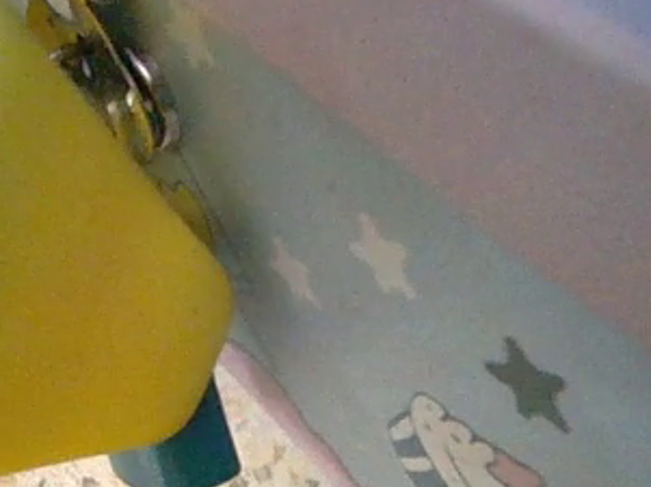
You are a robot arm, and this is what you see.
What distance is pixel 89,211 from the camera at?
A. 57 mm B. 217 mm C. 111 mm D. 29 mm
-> A. 57 mm
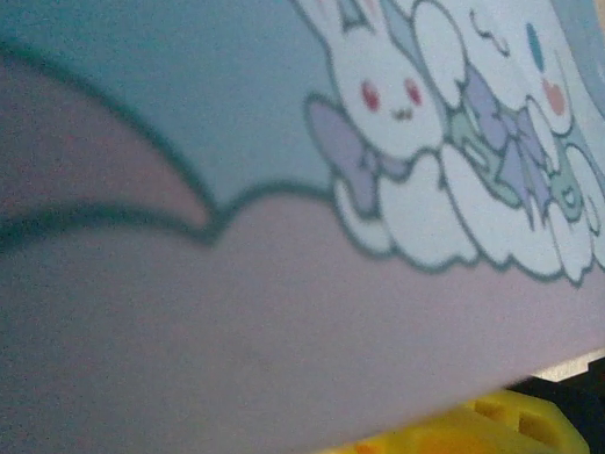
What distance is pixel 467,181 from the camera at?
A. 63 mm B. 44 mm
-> A. 63 mm
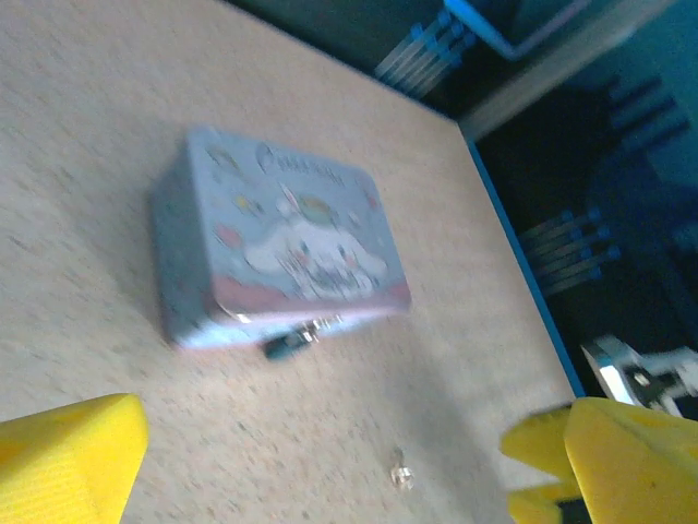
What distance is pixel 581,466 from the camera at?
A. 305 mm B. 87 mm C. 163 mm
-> B. 87 mm
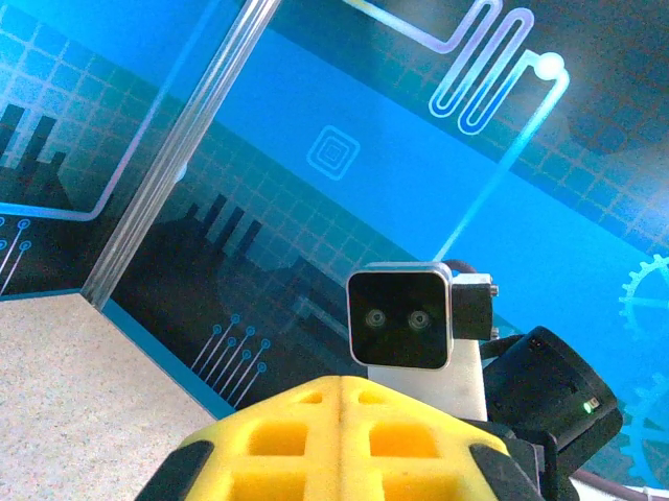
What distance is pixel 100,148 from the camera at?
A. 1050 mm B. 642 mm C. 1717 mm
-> B. 642 mm
